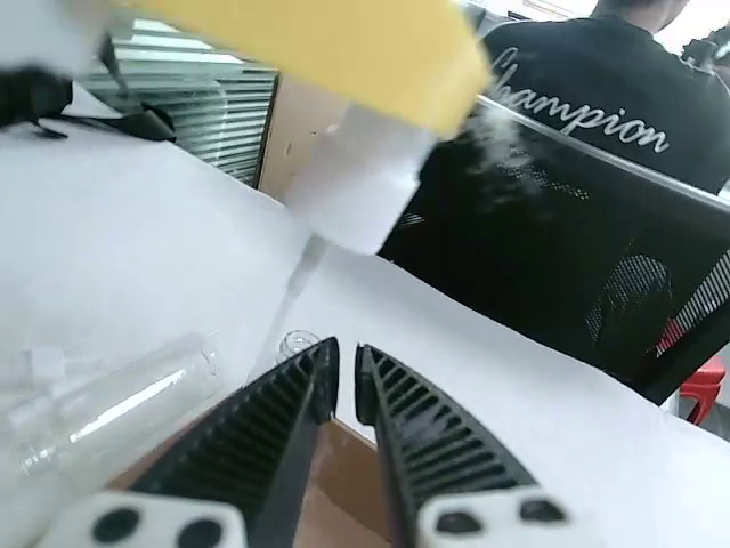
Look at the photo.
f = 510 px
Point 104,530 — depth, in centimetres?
6.7 cm.

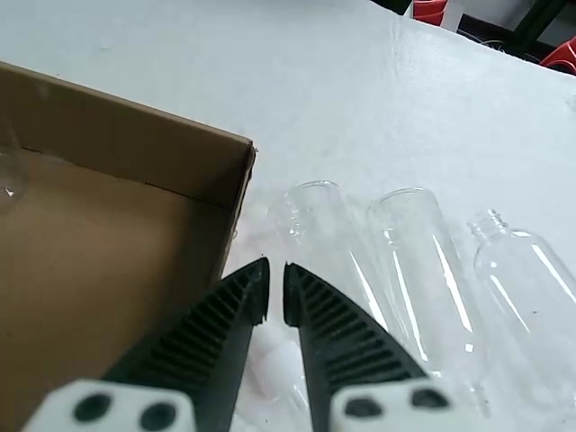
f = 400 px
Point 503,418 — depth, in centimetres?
20.1 cm.

